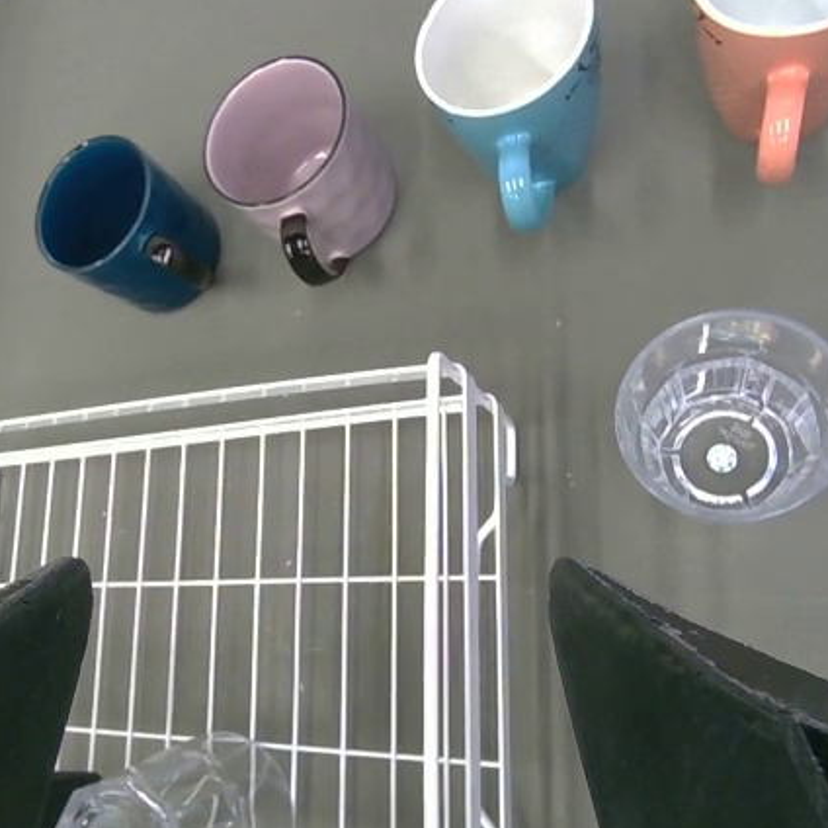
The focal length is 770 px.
The length of the mauve-pink mug at (x=291, y=155) is what, in inches? Answer in a sentence. -> It's about 4.6 inches long.
The navy mug at (x=153, y=268) length, in inches? Tell me briefly. -> close to 4.6 inches
Need depth of the mauve-pink mug at (x=291, y=155) from the camera. Give it in inches. Tell me briefly. -> Looks like 19.2 inches.
I'm curious how wide the navy mug at (x=153, y=268) is. Give it in inches. Tell me briefly. -> Just about 3.2 inches.
would the mauve-pink mug at (x=291, y=155) be more than 1 inch across
(Y/N) -> Y
Taking depth into account, what's the distance between the dish rack at (x=291, y=541) and the navy mug at (x=153, y=268), in inches? Tell me briefly. -> Best guess: 7.4 inches.
Depth estimate for the dish rack, please. Give it in inches. Tell me briefly. -> Maybe 18.0 inches.
